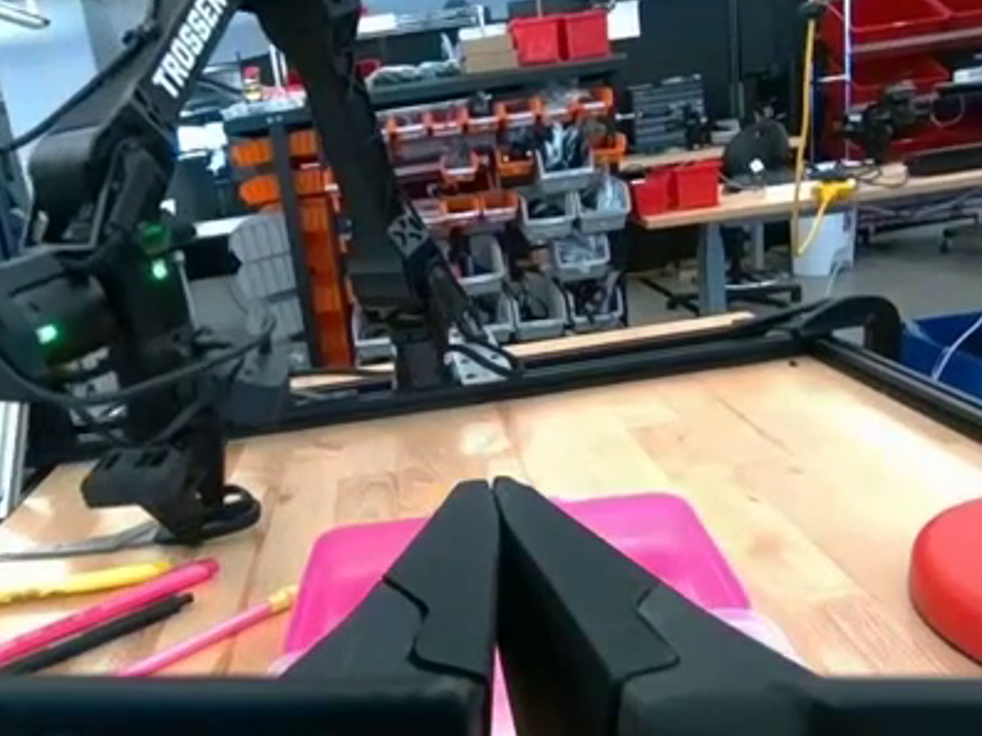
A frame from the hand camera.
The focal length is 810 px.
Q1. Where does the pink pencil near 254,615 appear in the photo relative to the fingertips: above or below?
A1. below

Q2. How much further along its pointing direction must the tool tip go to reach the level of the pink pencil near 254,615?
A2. 277mm

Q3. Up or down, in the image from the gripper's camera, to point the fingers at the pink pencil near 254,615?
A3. down

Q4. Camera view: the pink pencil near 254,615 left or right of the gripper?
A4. left

